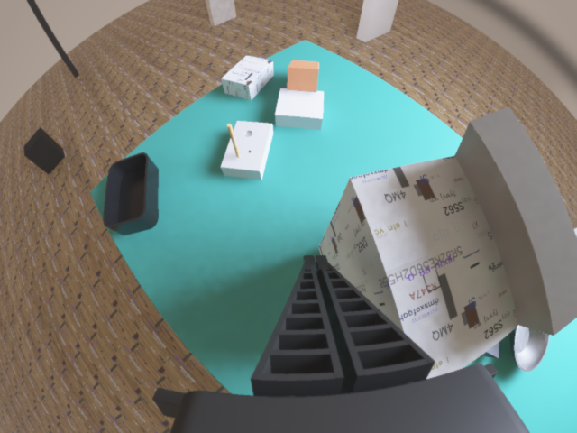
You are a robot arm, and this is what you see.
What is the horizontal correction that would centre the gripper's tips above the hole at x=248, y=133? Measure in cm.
21
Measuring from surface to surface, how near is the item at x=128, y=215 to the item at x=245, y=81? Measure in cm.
18
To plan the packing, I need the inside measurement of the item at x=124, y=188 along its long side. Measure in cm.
10
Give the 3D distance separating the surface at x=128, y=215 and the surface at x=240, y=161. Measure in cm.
18
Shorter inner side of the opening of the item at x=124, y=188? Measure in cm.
7
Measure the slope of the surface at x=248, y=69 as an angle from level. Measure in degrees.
0
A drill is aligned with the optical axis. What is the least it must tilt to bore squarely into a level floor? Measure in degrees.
21
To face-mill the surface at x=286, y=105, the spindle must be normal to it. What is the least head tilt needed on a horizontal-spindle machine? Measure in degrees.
90
